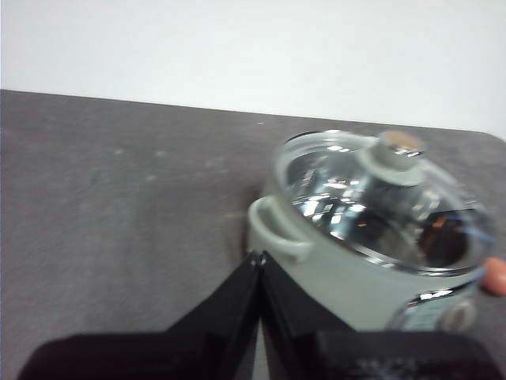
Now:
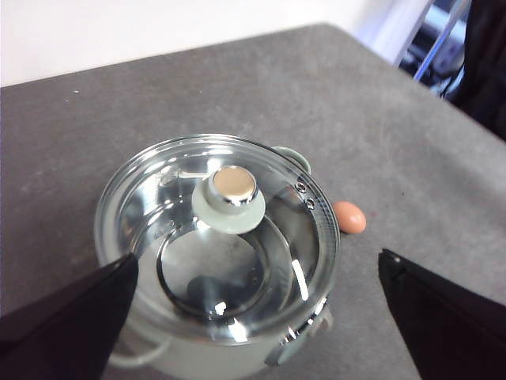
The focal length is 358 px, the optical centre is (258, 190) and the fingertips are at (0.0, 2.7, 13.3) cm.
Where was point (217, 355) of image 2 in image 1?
[353, 276]
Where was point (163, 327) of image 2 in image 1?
[313, 223]
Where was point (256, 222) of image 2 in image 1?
[412, 180]
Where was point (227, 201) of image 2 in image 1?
[392, 149]
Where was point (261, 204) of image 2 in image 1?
[420, 173]
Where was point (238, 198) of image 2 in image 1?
[404, 150]
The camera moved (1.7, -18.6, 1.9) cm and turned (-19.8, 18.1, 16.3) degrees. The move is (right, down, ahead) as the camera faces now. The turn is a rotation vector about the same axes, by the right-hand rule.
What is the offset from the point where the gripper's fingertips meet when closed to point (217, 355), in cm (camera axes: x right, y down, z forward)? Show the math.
In image 1: (353, 276)
Lens distortion: small
With the camera's turn undone = (353, 276) rotated by (19.8, -18.1, -16.3) degrees = (240, 138)
Shift in y = 138 - 355 = -217 px
Pixels from centre = 138 - 190 = -52 px
Depth = (focal length * move down - pixels from centre * move ahead) / shift = (358 * (-18.6) - (-52) * 1.9) / (-217) = (-6658.8 - (-98.8)) / (-217) = -6560 / (-217) = 30.2 cm
Right of the camera = (x - centre x) * depth / focal length = (217 - 258) * 30.2 / 358 = -3.5 cm
Down from the camera = (y - centre y) * depth / focal length = (355 - 190) * 30.2 / 358 = 13.9 cm
From the fingertips = (right, down, depth) - fingertips = (-3.5, 13.9, 30.2) - (0.0, 2.7, 13.3) = (-3.5, 11.2, 16.9) cm
Between the fingers? no
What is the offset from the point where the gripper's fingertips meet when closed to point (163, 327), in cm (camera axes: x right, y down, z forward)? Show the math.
In image 1: (313, 223)
Lens distortion: small
With the camera's turn undone = (313, 223) rotated by (19.8, -18.1, -16.3) degrees = (188, 97)
Shift in y = 97 - 327 = -230 px
Pixels from centre = 97 - 190 = -93 px
Depth = (focal length * move down - pixels from centre * move ahead) / shift = (358 * (-18.6) - (-93) * 1.9) / (-230) = (-6658.8 - (-176.7)) / (-230) = -6482.1 / (-230) = 28.2 cm
Right of the camera = (x - centre x) * depth / focal length = (163 - 258) * 28.2 / 358 = -7.5 cm
Down from the camera = (y - centre y) * depth / focal length = (327 - 190) * 28.2 / 358 = 10.8 cm
From the fingertips = (right, down, depth) - fingertips = (-7.5, 10.8, 28.2) - (0.0, 2.7, 13.3) = (-7.5, 8.1, 14.9) cm
Between the fingers? no
